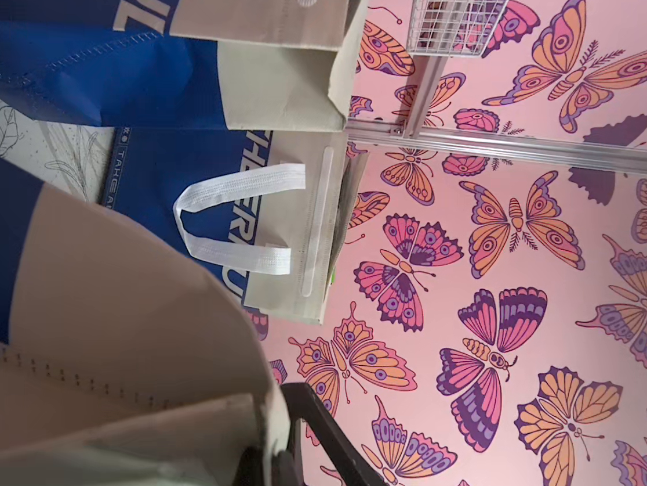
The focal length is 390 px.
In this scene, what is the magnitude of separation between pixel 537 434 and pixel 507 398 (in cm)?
6.9

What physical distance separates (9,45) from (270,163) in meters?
0.256

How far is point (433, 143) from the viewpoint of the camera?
0.897 meters

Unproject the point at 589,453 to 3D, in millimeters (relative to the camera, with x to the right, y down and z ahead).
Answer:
(457, 347, 753)

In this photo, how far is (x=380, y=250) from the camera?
0.863 meters

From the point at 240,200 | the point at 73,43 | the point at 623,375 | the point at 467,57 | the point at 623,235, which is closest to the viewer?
the point at 73,43

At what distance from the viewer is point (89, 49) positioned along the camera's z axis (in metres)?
0.215

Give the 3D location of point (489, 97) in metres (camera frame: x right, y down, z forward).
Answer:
(0.303, -0.257, 0.798)

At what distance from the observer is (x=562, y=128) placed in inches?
33.77

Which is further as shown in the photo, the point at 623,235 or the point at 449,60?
the point at 623,235

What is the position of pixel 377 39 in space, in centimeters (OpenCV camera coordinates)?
(8.5, -32.7, 69.9)

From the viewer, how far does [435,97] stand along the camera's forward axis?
0.810 meters

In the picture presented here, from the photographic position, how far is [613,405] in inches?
30.57

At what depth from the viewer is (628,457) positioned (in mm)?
752

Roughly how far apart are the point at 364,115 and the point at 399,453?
0.643m

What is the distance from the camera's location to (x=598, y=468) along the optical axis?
0.746 meters

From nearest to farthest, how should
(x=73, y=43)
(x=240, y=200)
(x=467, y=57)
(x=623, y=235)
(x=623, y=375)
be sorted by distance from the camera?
1. (x=73, y=43)
2. (x=240, y=200)
3. (x=467, y=57)
4. (x=623, y=375)
5. (x=623, y=235)

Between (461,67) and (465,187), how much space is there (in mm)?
245

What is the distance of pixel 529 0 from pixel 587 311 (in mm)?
534

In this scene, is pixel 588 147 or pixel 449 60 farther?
pixel 588 147

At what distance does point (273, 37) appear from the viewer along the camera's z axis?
0.187 metres

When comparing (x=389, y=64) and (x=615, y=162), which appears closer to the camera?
(x=389, y=64)

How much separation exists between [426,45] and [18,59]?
22.85 inches
